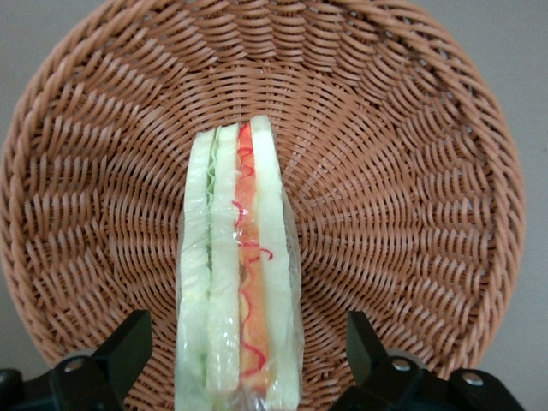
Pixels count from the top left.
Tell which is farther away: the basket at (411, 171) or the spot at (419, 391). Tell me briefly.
The basket at (411, 171).
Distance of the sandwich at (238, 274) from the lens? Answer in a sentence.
It's roughly 0.139 m from the lens.
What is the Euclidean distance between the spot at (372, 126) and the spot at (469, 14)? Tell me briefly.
About 0.097 m, straight-line.
